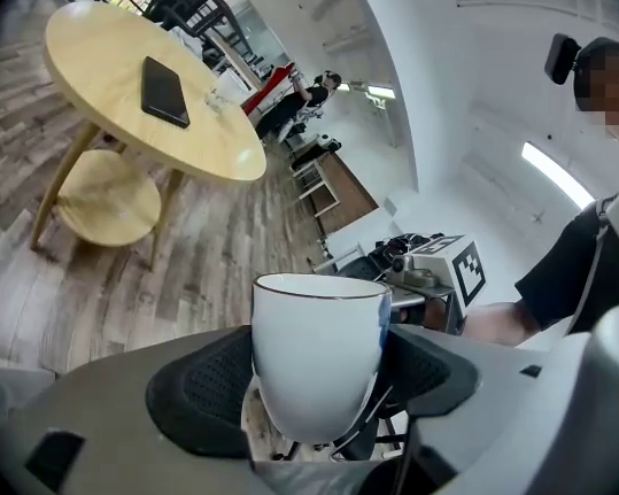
Q1. how far behind the spot at (254, 269), depth-wise, is the spot at (341, 231)?
A1. About 2.01 m.

Q2. What's the range from the camera to the spot at (374, 234)?
A2. About 3.03 m.

Q3. Would you say the spot at (469, 169) lies more than 2 m from where the camera is?
A3. Yes.

Q4. Let me know the depth of the spot at (296, 240).
A4. About 2.58 m.

Q5. Is the spot at (362, 230) less than 5.6 m out from the lens?
A5. Yes.

Q6. Between the spot at (362, 230) and the spot at (296, 240), how far is it?
A6. About 1.36 m.

Q7. what is distance of the spot at (248, 264) to the camera
A7. About 1.35 m.

